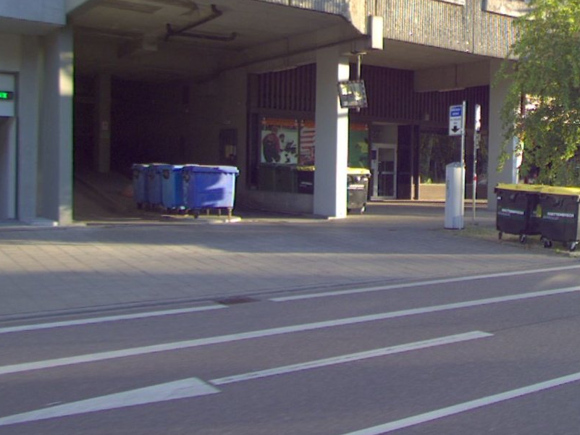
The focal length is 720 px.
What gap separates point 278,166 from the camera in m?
24.1

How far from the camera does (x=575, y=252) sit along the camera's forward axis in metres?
14.2

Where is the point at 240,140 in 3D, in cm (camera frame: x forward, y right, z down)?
(2554, -162, -260)

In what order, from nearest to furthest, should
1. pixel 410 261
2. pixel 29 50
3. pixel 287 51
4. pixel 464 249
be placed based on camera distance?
pixel 410 261 → pixel 464 249 → pixel 29 50 → pixel 287 51

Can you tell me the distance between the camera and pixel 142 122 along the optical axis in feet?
113

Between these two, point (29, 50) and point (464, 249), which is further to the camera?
point (29, 50)

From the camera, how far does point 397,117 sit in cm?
2797

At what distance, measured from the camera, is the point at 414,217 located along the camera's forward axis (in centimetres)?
2014

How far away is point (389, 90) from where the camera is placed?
27.8 meters

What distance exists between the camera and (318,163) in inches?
828

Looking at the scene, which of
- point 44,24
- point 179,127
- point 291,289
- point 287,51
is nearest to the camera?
point 291,289

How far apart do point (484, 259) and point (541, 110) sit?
4505mm

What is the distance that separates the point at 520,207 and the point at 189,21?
10.5 metres

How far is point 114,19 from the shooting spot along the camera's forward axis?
68.9ft

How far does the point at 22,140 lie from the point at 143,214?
388 centimetres

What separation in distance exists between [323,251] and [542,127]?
747 cm

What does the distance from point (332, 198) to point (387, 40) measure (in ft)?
18.0

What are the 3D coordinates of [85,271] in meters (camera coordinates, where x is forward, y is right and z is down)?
(11.55, -3.00, 0.77)

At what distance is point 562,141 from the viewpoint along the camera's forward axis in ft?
51.6

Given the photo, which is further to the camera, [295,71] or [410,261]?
[295,71]

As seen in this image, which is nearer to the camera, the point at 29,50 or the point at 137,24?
the point at 29,50

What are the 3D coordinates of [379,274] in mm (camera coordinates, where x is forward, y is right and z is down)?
(11662, 1464, 900)

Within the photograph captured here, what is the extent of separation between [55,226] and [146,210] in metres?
4.90
